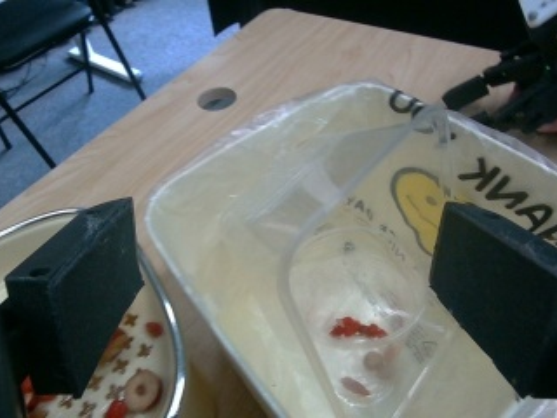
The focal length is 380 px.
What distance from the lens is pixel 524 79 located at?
1.241ft

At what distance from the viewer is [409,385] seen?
240mm

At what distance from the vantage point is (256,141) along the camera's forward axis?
0.20 meters

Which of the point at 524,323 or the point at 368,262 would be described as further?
the point at 368,262

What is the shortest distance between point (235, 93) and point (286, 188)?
29.3 cm

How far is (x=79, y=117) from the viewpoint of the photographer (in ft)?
4.93

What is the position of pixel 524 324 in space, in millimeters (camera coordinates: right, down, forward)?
(46, 22, 74)

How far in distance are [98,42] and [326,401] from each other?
85.25 inches

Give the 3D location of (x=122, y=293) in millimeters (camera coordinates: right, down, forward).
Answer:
(-36, 20, 86)

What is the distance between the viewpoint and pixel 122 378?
161 millimetres

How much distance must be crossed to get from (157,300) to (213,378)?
0.12 m

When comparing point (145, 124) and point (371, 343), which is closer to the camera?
point (371, 343)

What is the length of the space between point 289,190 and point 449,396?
0.16 m

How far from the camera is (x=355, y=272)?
29.1 centimetres

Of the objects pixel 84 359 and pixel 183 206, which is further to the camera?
pixel 183 206

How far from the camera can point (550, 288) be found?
68 mm

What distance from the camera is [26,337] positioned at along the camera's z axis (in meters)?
0.06
